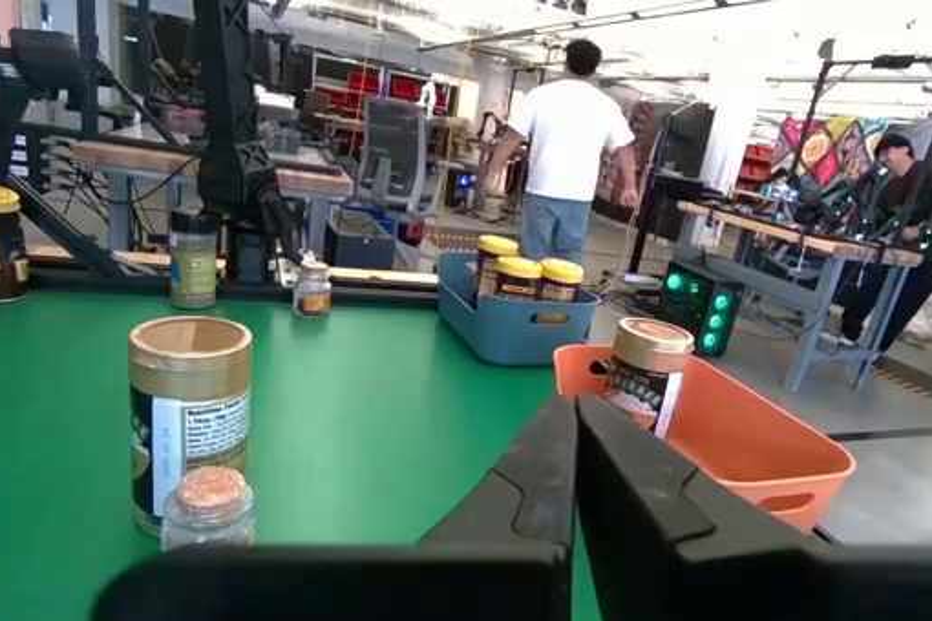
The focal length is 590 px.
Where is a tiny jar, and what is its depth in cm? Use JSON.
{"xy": [311, 291], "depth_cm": 70.4}
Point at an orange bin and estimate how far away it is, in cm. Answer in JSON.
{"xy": [761, 453], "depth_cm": 44.9}
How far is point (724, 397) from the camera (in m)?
0.490
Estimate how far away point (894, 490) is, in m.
2.363
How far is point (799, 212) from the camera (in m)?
3.344
